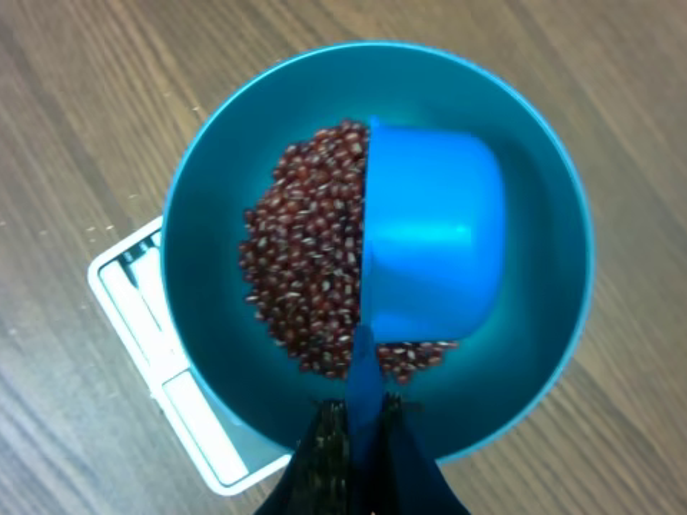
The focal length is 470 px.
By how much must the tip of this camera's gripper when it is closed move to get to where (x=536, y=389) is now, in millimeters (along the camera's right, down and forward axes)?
(67, 16, 78)

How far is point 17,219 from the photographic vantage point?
11.25 inches

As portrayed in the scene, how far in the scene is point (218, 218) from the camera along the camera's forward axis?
0.212 m

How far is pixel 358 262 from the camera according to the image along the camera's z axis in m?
0.223

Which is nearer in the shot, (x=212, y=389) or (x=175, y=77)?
(x=212, y=389)

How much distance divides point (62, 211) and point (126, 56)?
0.335ft

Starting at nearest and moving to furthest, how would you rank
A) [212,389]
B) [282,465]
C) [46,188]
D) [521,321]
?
[212,389] < [521,321] < [282,465] < [46,188]

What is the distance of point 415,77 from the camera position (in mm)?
198

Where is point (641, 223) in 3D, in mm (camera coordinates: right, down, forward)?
(189, -21, 279)

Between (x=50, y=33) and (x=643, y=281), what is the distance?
39.7cm

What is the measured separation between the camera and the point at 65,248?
0.284 metres

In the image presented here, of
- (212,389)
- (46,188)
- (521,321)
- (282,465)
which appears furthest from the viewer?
(46,188)

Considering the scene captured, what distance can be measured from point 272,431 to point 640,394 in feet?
0.755

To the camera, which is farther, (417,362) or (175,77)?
(175,77)

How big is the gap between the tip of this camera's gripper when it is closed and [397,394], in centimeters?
13.8

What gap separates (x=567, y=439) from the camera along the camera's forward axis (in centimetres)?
27.0

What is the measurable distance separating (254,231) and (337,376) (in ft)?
0.265

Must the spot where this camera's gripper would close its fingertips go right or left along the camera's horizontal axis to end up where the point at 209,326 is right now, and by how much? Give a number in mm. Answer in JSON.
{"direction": "left", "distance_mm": 62}

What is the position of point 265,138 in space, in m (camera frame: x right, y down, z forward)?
(-0.035, -0.054, 0.214)

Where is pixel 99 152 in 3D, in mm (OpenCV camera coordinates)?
(-146, -63, 288)

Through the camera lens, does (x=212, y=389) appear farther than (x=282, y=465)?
No

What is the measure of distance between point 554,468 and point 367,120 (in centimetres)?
22.9

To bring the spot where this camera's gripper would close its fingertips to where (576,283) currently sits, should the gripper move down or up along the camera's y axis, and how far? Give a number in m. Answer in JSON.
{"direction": "up", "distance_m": 0.024}

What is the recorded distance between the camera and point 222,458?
25.9 centimetres

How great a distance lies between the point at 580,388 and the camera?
0.272 m

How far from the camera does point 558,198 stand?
7.34 inches

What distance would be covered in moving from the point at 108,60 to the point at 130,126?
4.4cm
